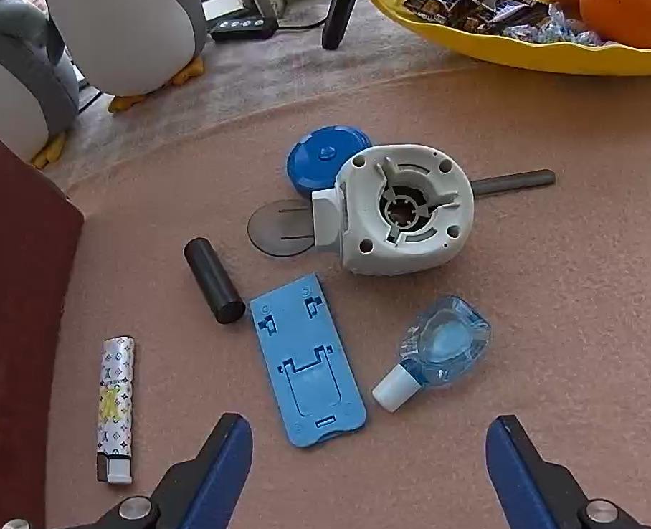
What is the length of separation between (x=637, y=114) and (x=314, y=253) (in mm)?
223

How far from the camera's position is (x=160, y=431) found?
0.207 m

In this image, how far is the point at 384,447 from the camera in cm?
17.4

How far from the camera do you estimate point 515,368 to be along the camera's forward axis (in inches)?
6.85

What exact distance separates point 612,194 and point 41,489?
0.376 metres

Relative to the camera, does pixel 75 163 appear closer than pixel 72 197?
No

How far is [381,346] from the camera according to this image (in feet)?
0.646

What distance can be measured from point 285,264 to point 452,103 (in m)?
0.145

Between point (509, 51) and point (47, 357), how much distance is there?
33.9 cm

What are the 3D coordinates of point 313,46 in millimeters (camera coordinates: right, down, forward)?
(-13, -179, 333)

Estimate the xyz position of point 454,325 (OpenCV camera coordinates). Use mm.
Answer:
(54, 25, 177)

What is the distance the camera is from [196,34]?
1.129 ft

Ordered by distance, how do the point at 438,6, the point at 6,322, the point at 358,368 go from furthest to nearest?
the point at 438,6 → the point at 6,322 → the point at 358,368

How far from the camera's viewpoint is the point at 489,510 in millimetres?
149

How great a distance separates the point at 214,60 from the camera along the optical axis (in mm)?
373

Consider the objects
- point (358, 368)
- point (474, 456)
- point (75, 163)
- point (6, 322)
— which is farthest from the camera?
point (75, 163)

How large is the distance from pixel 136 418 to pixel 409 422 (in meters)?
0.146

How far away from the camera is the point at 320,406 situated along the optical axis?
0.614 ft

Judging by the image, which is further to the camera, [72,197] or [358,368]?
[72,197]

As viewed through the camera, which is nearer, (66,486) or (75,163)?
(66,486)

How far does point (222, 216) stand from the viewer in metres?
0.265

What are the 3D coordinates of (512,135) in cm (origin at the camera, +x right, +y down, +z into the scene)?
(10.7, -7.8, 23.5)

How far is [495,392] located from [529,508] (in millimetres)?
104
